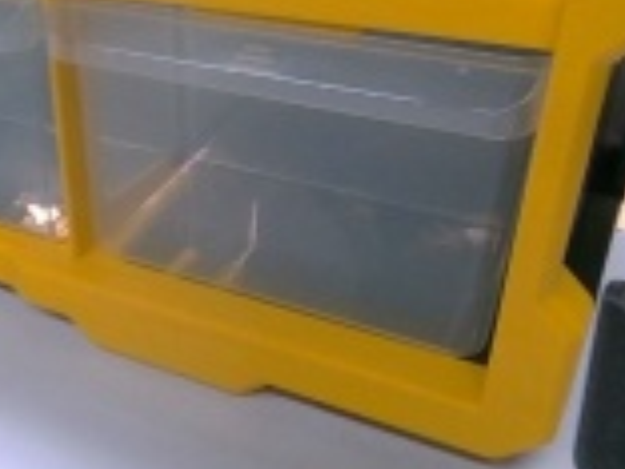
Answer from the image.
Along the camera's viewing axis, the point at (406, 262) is 224 millimetres out.
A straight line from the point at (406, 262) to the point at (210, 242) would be 54 millimetres long.
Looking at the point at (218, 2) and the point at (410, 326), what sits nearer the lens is the point at (218, 2).
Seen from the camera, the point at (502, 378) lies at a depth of 213 millimetres.
